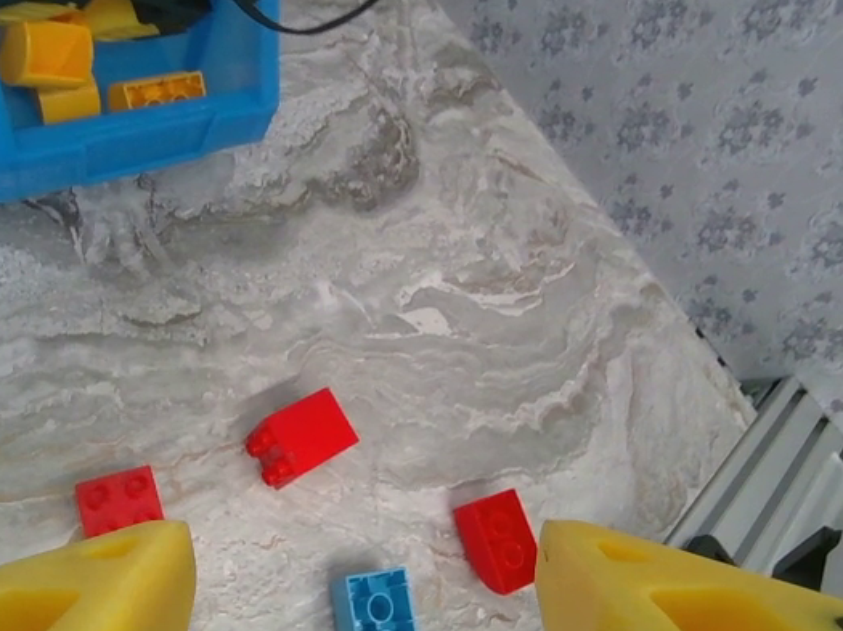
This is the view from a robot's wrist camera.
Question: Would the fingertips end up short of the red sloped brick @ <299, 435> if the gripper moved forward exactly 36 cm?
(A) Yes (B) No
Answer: B

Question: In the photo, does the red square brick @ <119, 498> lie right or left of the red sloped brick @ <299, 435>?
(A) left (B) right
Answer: A

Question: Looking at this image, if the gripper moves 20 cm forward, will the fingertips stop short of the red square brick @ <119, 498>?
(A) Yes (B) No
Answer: B

